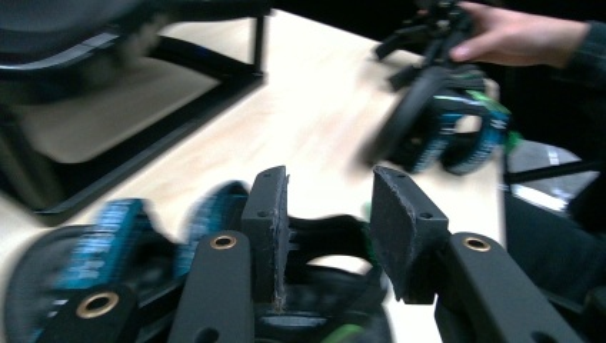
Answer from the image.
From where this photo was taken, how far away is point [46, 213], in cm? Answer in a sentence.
Relative to the camera, point [46, 213] sits at a depth of 19.5cm.
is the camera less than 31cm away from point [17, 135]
yep
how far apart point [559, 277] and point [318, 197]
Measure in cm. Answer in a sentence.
Measured in 3D, the distance from point [559, 277] to point [318, 197] is 27.5cm.
